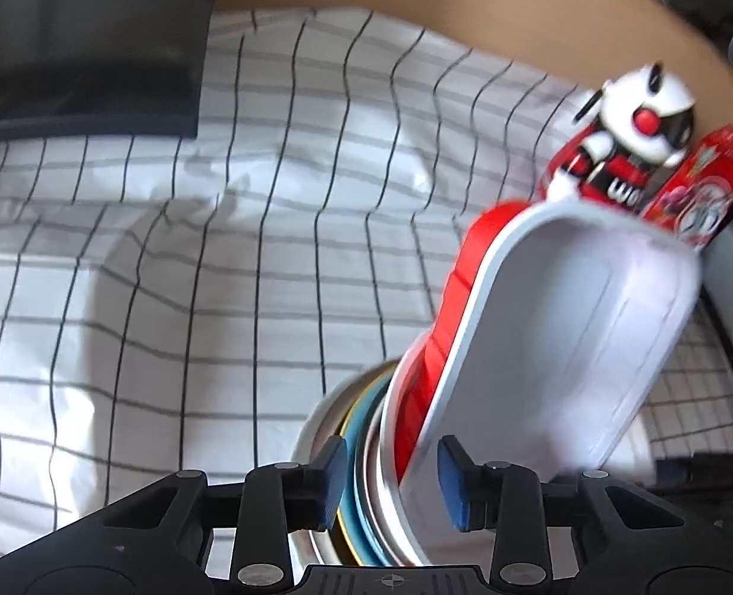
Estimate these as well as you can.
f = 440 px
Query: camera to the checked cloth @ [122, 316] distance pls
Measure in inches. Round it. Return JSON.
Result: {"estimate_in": 10}
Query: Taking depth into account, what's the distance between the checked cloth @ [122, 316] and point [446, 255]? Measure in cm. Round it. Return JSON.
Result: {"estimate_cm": 28}
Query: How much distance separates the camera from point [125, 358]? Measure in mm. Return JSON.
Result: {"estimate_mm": 247}
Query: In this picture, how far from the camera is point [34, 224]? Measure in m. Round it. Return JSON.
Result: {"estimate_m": 0.25}
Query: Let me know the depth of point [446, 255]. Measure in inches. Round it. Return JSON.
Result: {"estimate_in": 16}
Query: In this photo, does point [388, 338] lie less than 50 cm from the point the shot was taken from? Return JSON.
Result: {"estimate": true}
